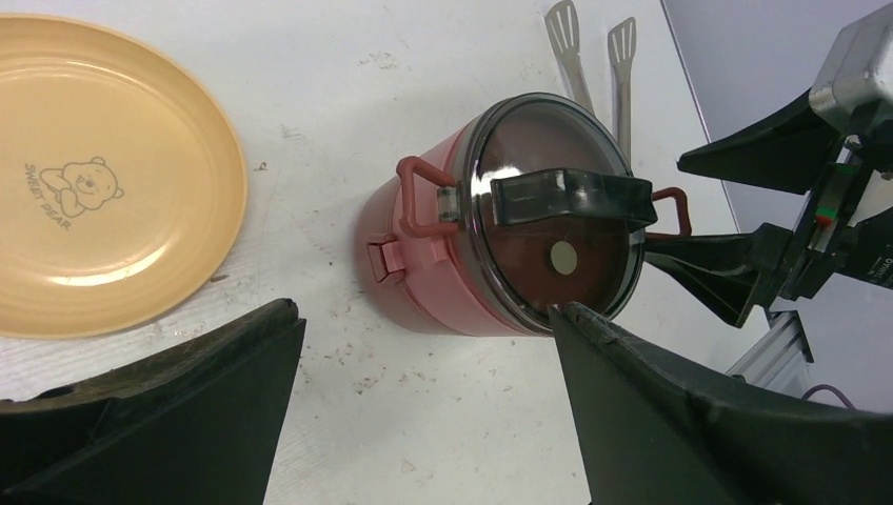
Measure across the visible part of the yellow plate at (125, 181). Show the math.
Actual span: about 19.2 cm
Opposite edges: (123, 37), (123, 327)
Span in the image = 327 - 37 = 290 px
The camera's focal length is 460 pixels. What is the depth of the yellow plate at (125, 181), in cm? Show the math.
Depth = focal length * actual span / span in the image = 460 * 19.2 / 290 = 30.5 cm
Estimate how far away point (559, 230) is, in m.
0.27
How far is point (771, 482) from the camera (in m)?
0.05
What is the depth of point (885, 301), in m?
0.66
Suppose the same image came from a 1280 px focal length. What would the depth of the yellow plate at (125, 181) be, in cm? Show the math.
Depth = focal length * actual span / span in the image = 1280 * 19.2 / 290 = 84.7 cm
